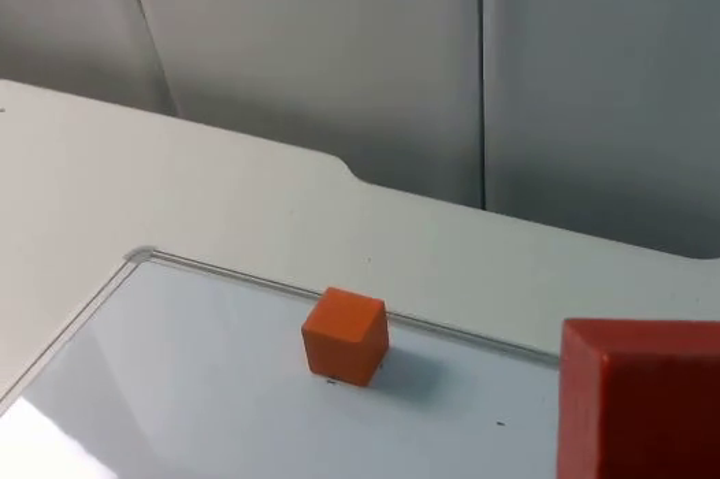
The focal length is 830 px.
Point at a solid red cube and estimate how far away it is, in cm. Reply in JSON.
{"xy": [716, 464], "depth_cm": 9.9}
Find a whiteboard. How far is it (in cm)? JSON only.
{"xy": [181, 464], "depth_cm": 61.1}
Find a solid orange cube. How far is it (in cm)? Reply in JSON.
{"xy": [345, 330], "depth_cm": 62.4}
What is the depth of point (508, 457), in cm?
60.5
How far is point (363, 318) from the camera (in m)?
0.632
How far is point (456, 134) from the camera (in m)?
0.829
